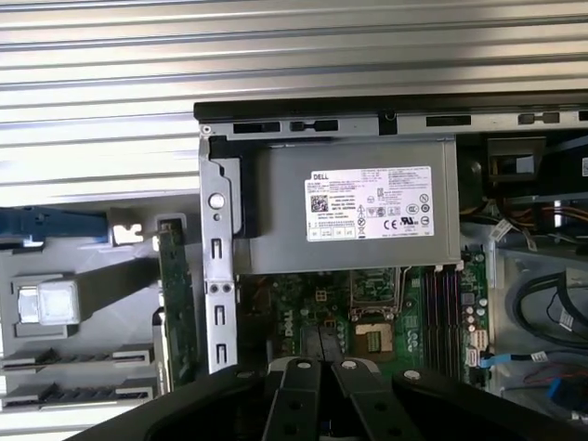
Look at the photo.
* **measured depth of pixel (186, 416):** 8.6 cm
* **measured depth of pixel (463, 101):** 21.1 cm
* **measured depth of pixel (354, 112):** 21.2 cm
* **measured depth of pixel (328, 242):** 22.4 cm
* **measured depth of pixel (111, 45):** 37.6 cm
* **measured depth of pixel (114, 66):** 37.6 cm
